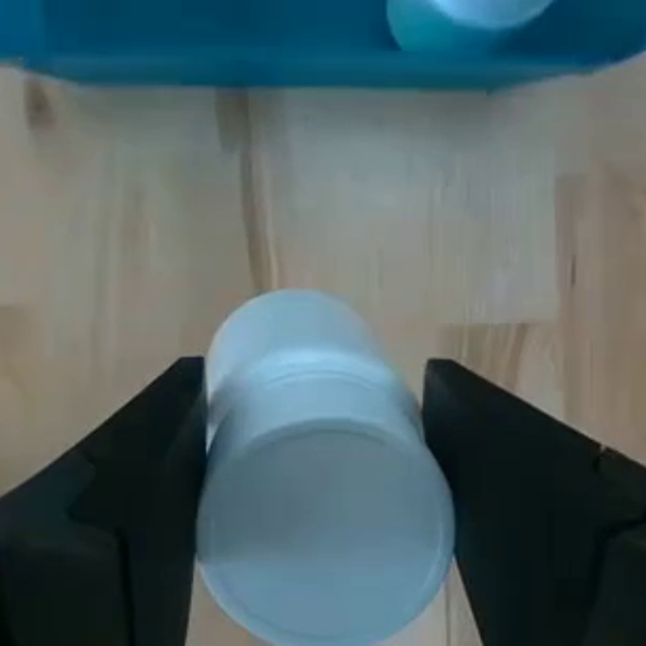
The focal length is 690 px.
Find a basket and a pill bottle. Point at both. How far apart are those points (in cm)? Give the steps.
Basket: pixel (103, 9), depth ≈ 23.0 cm
Pill bottle: pixel (317, 451), depth ≈ 8.9 cm
Offset in the image plane ≈ 12.5 cm
Depth offset = 23.0 - 8.9 = 14.1 cm
Total distance = √(offset in the image plane² + depth offset²) = √(12.5² + 14.1²) = 18.8 cm
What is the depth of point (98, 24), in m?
0.230
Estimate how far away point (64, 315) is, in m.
0.237
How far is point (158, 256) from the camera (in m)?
0.235
